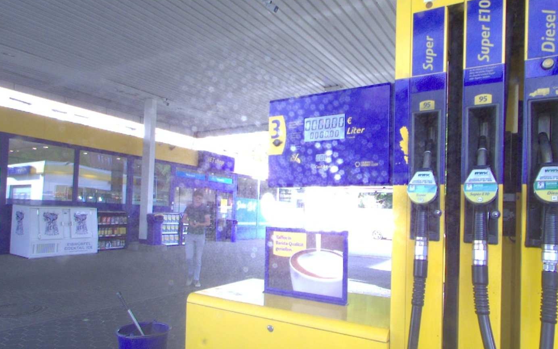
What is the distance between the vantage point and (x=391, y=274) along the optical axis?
10016mm

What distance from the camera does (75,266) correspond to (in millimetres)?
8643

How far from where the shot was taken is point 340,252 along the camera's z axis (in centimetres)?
1568

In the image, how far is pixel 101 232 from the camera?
11.2m

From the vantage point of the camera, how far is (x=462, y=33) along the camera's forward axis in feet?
3.81

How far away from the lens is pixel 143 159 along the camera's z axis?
13.2 metres

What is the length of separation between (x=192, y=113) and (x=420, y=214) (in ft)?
45.0

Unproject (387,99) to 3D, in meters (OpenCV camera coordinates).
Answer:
(0.34, -0.23, 1.28)

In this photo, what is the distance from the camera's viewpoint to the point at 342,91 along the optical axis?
1361 mm

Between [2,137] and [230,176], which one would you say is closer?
[2,137]

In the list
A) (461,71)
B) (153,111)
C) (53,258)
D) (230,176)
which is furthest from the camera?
(230,176)

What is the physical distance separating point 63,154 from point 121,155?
233 centimetres

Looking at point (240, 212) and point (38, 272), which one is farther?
point (240, 212)

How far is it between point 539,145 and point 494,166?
19 centimetres

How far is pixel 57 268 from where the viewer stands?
8245 millimetres

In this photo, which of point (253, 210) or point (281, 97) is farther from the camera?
point (253, 210)

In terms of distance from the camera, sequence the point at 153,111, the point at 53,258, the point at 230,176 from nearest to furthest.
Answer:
the point at 53,258, the point at 153,111, the point at 230,176

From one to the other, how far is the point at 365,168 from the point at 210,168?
14922mm

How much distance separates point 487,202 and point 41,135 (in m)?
11.4

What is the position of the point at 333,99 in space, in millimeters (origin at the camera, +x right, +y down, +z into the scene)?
(211, -281, 1584)

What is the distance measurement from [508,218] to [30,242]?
1030 cm

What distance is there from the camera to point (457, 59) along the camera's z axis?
1189 millimetres

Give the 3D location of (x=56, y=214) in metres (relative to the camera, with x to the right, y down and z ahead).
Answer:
(-5.57, 0.95, 9.61)
